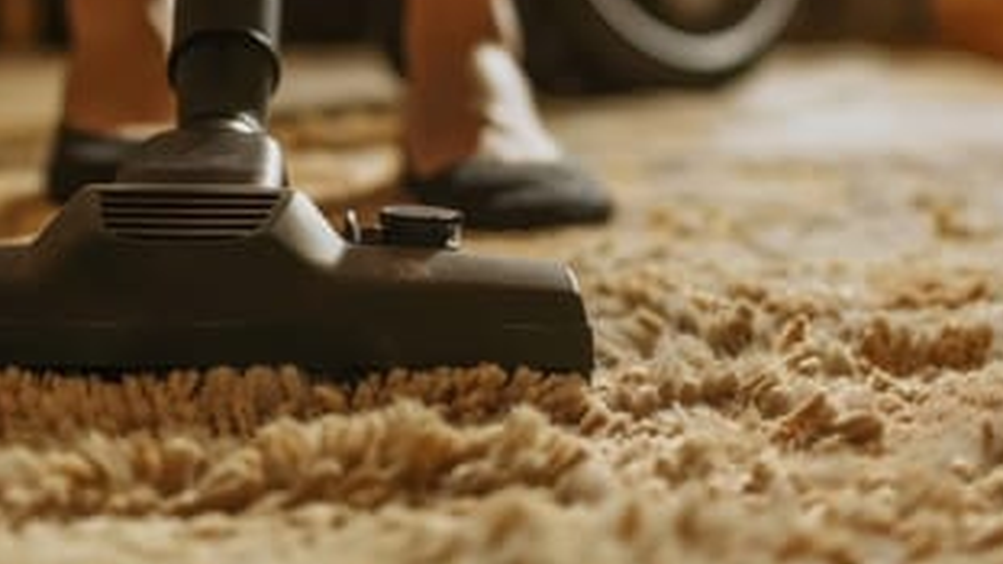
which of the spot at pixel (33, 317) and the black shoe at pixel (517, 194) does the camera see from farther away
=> Looks like the black shoe at pixel (517, 194).
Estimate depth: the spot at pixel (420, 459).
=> That's 0.922 m.
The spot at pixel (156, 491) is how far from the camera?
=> Somewhere near 0.911 m.
